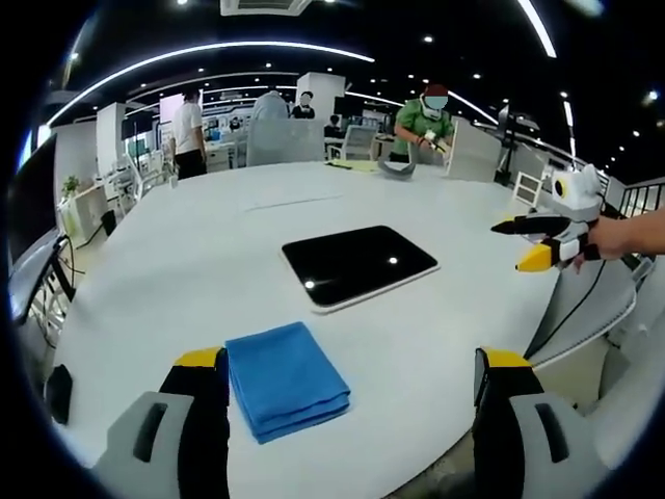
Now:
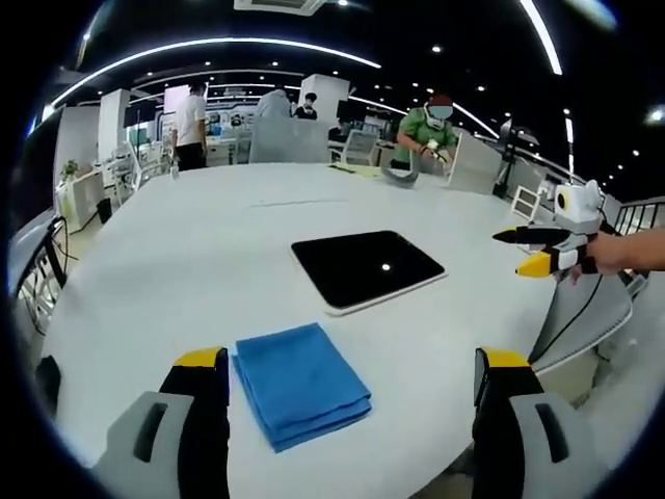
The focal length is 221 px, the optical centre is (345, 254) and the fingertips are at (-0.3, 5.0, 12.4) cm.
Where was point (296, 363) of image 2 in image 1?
[281, 360]
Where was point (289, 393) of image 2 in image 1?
[272, 388]
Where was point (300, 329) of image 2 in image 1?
[285, 327]
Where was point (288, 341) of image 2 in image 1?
[273, 340]
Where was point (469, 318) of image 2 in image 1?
[465, 311]
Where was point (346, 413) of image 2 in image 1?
[325, 408]
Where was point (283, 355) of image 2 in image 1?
[269, 353]
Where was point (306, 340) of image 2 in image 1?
[290, 338]
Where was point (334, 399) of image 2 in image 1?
[314, 395]
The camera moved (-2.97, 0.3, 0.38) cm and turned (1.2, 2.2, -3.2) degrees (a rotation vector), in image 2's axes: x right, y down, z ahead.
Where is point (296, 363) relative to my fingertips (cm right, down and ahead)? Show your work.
Match in image 1: (281, 360)
Lens distortion: too large to triangulate
Estimated depth: about 17.3 cm
Right of the camera: about -4.3 cm
Down from the camera: about 9.5 cm
Offset = (right, down, depth) - fingertips = (-4.3, 9.5, 17.3) - (-0.3, 5.0, 12.4) = (-4.0, 4.5, 4.9) cm
Would closing now pinch that exact spot? no
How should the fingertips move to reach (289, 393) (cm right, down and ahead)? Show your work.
Match in image 1: (272, 388)
Lens distortion: too large to triangulate
Estimated depth: about 14.7 cm
Right of the camera: about -4.5 cm
Down from the camera: about 11.1 cm
Offset = (right, down, depth) - fingertips = (-4.5, 11.1, 14.7) - (-0.3, 5.0, 12.4) = (-4.2, 6.1, 2.3) cm
Would closing now pinch that exact spot? no
